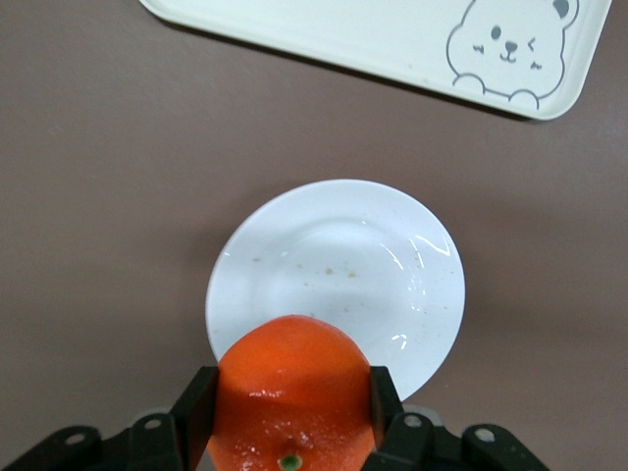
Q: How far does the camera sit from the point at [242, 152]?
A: Its depth is about 12.5 in.
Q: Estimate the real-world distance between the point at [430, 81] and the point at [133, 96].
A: Roughly 9.6 in in a straight line.
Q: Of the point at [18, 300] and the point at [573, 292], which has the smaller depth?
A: Closer: the point at [18, 300]
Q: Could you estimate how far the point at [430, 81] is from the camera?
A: I'd say 12.8 in.
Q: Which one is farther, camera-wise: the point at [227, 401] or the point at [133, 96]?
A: The farther one is the point at [133, 96].
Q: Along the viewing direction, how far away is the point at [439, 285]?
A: It's roughly 13.7 in from the lens.
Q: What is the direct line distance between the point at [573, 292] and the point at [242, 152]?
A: approx 14.6 in
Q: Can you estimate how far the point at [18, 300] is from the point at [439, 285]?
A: The distance is about 14.2 in.
